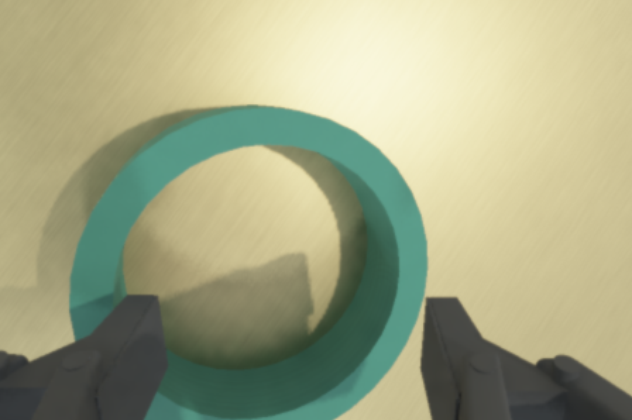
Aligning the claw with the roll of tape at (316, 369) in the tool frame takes 0.4 centimetres right and 3.3 centimetres down.
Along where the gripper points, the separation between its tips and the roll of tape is 2.4 centimetres.
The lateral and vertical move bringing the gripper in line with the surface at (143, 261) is 4.6 centimetres left and 0.3 centimetres up.
